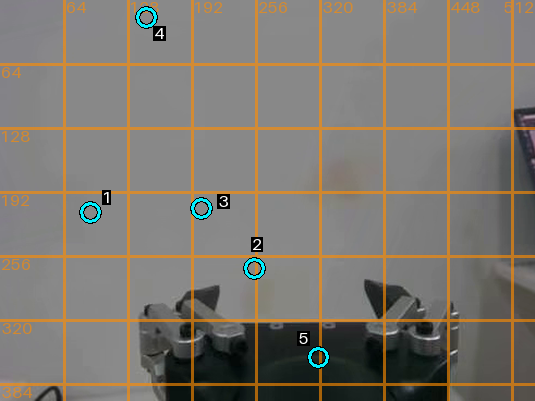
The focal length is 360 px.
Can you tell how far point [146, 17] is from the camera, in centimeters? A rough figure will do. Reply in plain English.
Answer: 57 centimetres or so.
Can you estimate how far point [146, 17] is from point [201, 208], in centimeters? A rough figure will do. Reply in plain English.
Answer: That's roughly 31 centimetres.
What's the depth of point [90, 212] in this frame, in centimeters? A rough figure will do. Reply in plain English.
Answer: Maybe 59 centimetres.
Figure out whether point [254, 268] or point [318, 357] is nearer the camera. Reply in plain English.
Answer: point [318, 357]
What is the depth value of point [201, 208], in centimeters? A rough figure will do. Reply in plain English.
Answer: Roughly 59 centimetres.
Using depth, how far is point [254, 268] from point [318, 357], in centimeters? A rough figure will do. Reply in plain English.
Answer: Estimated: 46 centimetres.
